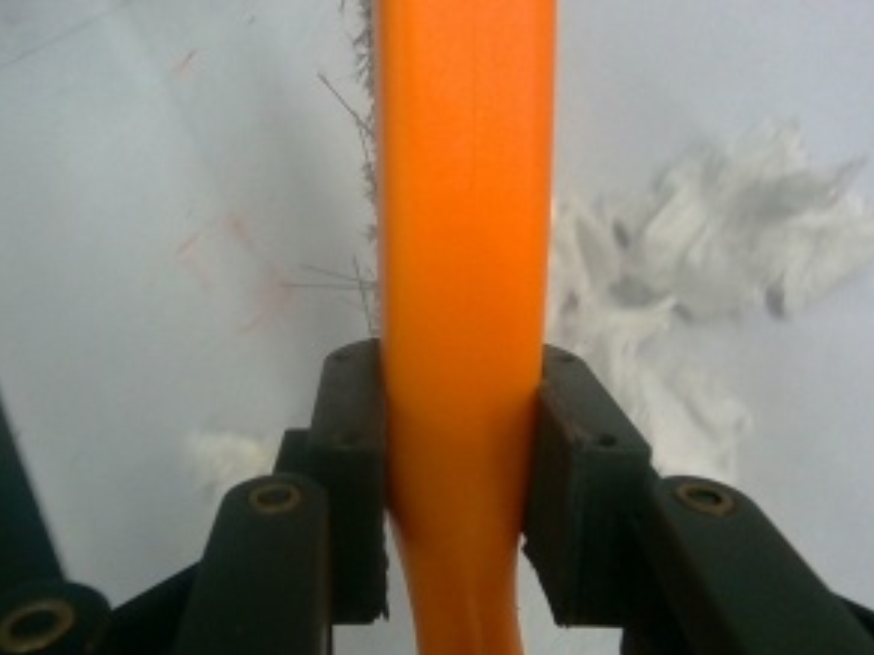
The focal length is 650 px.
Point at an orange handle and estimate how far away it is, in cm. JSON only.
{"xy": [465, 67], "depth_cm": 7.8}
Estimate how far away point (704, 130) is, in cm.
23.7
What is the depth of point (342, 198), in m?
0.246
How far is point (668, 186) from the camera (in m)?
0.234
